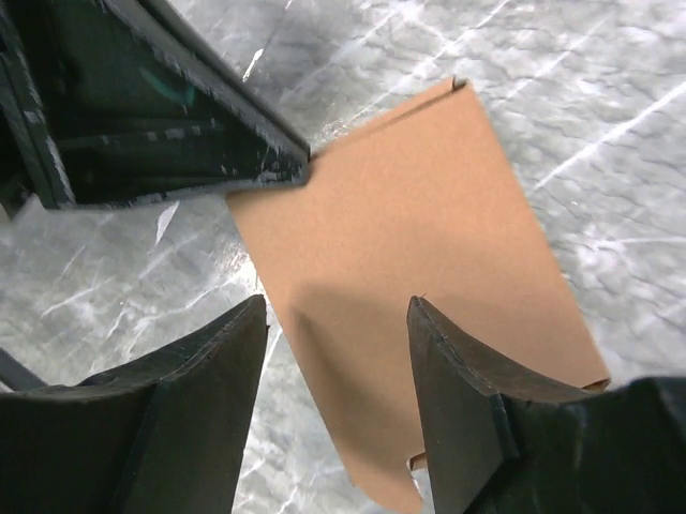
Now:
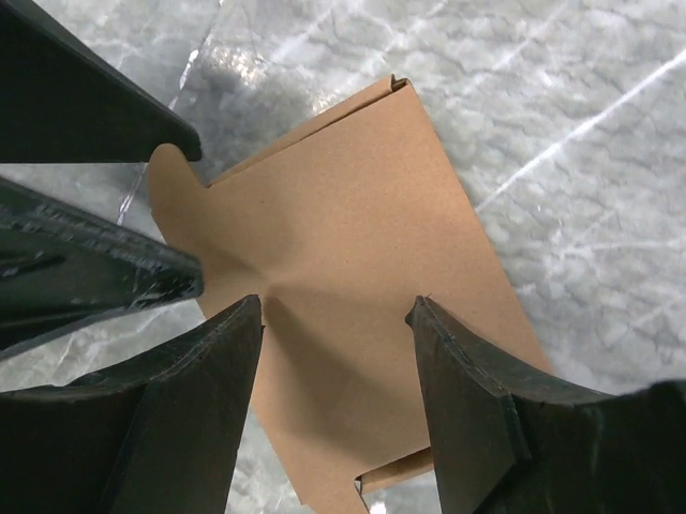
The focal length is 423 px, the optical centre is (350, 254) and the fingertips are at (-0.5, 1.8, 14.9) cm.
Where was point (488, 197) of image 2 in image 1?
[527, 191]
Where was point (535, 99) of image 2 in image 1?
[573, 104]
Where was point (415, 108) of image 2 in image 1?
[474, 107]
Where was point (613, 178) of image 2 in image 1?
[644, 178]
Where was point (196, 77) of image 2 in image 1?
[259, 73]
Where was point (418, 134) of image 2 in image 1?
[477, 130]
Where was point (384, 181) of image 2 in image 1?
[444, 173]
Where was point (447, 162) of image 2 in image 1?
[503, 157]
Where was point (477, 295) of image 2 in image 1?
[529, 283]
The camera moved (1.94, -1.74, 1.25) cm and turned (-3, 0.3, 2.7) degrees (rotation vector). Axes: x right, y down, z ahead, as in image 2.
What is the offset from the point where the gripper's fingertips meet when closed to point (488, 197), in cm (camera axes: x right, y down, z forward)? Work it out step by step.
Match in image 1: (527, 191)
Lens distortion: small
With the camera's turn undone = (527, 191) rotated by (3, -0.3, -2.7) degrees = (522, 160)
Disparity in y = 160 − 197 = -37 px
Pixels from centre = 160 − 254 = -94 px
Depth = (focal length × move down − pixels from centre × move ahead) / disparity = (423 × (-1.74) − (-94) × 1.25) / (-37) = (-736.02 − (-117.5)) / (-37) = -618.52 / (-37) = 16.7 cm
Right of the camera = (x − centre x) × depth / focal length = (488 − 350) × 16.7 / 423 = 5.4 cm
Down from the camera = (y − centre y) × depth / focal length = (197 − 254) × 16.7 / 423 = -2.3 cm
From the fingertips = (right, down, depth) − fingertips = (5.4, -2.3, 16.7) − (-0.5, 1.8, 14.9) = (5.9, -4.1, 1.8) cm
Would closing now pinch that exact spot? no
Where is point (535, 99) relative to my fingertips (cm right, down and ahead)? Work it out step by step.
Match in image 1: (573, 104)
Lens distortion: small
With the camera's turn undone = (573, 104) rotated by (3, -0.3, -2.7) degrees = (567, 68)
Disparity in x = 567 − 535 = 32 px
Pixels from centre = 567 − 350 = 217 px
Depth = (focal length × move right − pixels from centre × move ahead) / disparity = (423 × 1.94 − 217 × 1.25) / 32 = (820.62 − 271.25) / 32 = 549.37 / 32 = 17.2 cm
Right of the camera = (x − centre x) × depth / focal length = (535 − 350) × 17.2 / 423 = 7.5 cm
Down from the camera = (y − centre y) × depth / focal length = (99 − 254) × 17.2 / 423 = -6.3 cm
From the fingertips = (right, down, depth) − fingertips = (7.5, -6.3, 17.2) − (-0.5, 1.8, 14.9) = (8.0, -8.1, 2.3) cm
Would closing now pinch that exact spot? no
